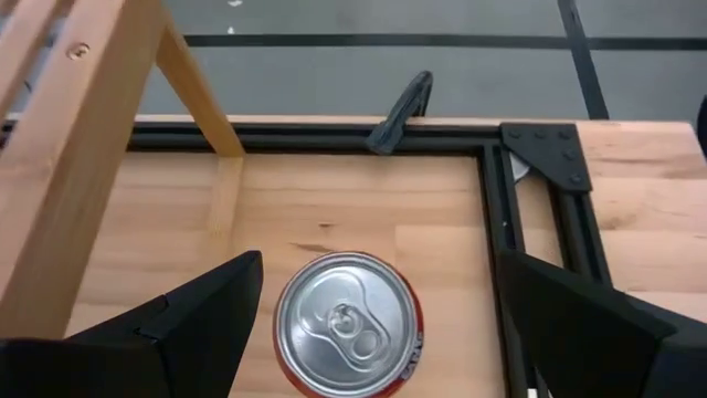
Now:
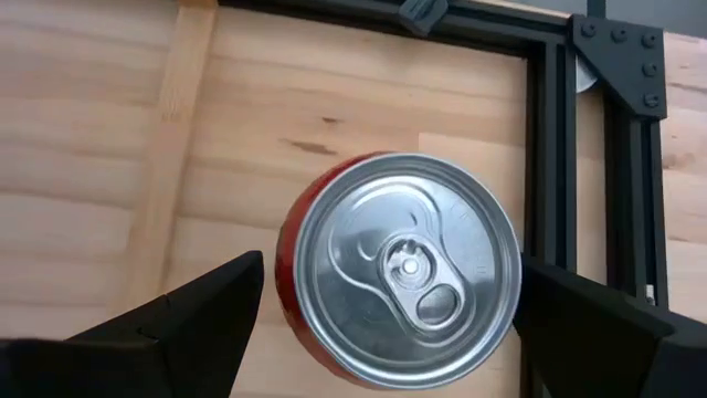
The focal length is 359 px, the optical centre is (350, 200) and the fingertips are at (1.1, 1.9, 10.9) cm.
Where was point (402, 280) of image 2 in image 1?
[342, 330]
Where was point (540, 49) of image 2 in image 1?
[482, 150]
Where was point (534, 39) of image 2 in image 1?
[474, 144]
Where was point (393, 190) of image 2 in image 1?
[334, 276]
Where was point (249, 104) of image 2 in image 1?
[268, 220]
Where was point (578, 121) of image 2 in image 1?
[522, 201]
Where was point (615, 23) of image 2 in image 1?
[535, 125]
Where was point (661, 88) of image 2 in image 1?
[582, 168]
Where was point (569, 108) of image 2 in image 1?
[510, 193]
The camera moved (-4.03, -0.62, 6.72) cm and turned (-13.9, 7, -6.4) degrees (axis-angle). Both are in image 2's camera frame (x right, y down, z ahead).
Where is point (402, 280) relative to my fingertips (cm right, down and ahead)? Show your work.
Same point in image 1: (342, 330)
Lens distortion: small
Corrected for the turn = (342, 330) rotated by (13.9, -7, 6.4) degrees = (290, 235)
Disparity in x = 290 - 402 = -112 px
Pixels from centre = 290 - 350 = -60 px
Depth = (focal length * move right - pixels from centre * move ahead) / disparity = (359 * (-4.03) - (-60) * 6.72) / (-112) = (-1446.77 - (-403.2)) / (-112) = -1043.57 / (-112) = 9.3 cm
Right of the camera = (x - centre x) * depth / focal length = (402 - 350) * 9.3 / 359 = 1.3 cm
Down from the camera = (y - centre y) * depth / focal length = (280 - 200) * 9.3 / 359 = 2.1 cm
From the fingertips = (right, down, depth) - fingertips = (1.3, 2.1, 9.3) - (1.1, 1.9, 10.9) = (0.2, 0.2, -1.6) cm
Between the fingers? yes
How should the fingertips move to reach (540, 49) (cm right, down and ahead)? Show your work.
Same point in image 1: (482, 150)
Lens distortion: small
Corrected for the turn = (482, 150) rotated by (13.9, -7, 6.4) degrees = (450, 74)
Disparity in x = 450 - 540 = -90 px
Pixels from centre = 450 - 350 = 100 px
Depth = (focal length * move right - pixels from centre * move ahead) / disparity = (359 * (-4.03) - 100 * 6.72) / (-90) = (-1446.77 - 672) / (-90) = -2118.77 / (-90) = 23.5 cm
Right of the camera: about 12.6 cm
Down from the camera: about -10.1 cm
From the fingertips = (right, down, depth) - fingertips = (12.6, -10.1, 23.5) - (1.1, 1.9, 10.9) = (11.5, -12.0, 12.6) cm
Between the fingers? no
